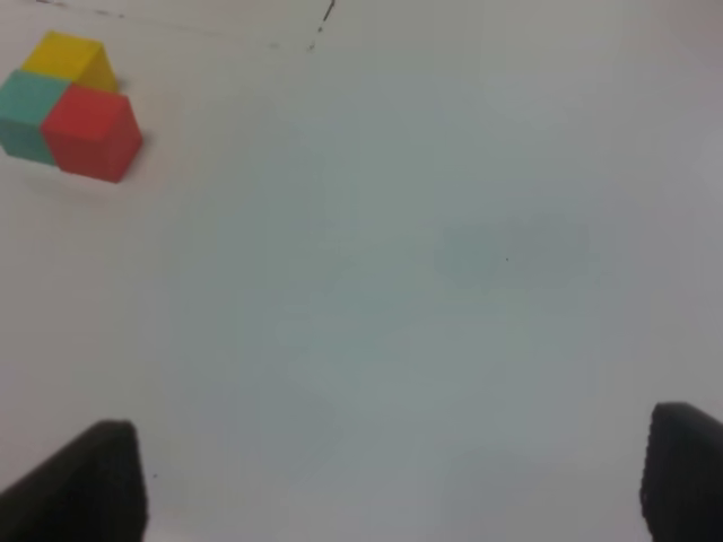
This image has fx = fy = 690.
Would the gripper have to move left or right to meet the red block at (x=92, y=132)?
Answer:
left
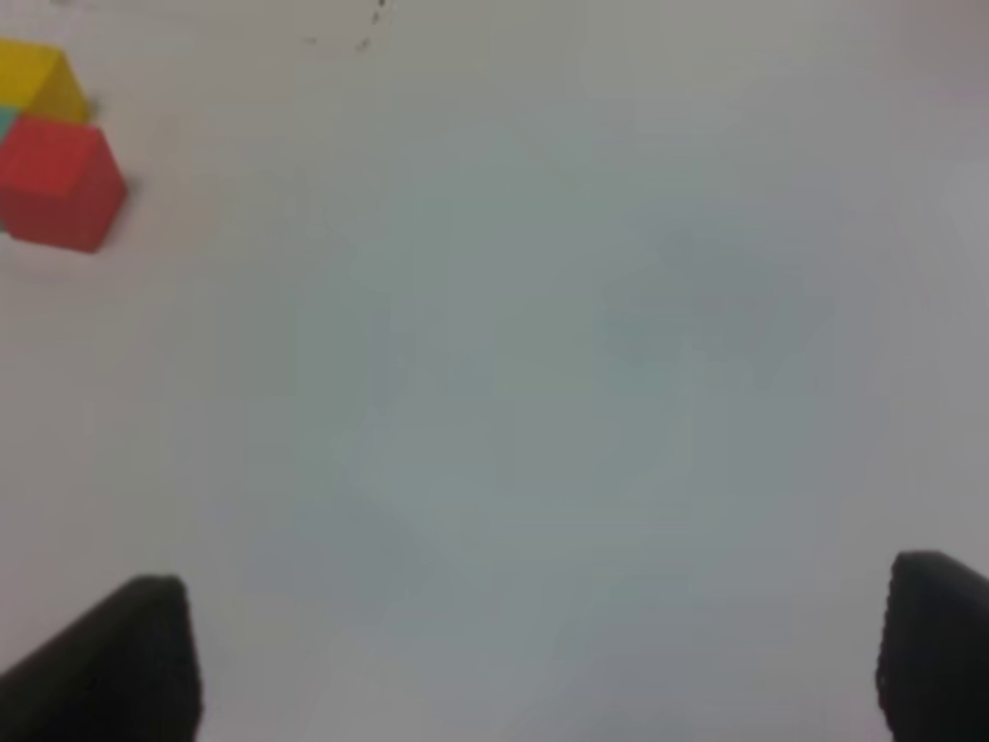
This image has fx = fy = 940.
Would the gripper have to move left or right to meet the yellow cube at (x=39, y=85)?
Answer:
left
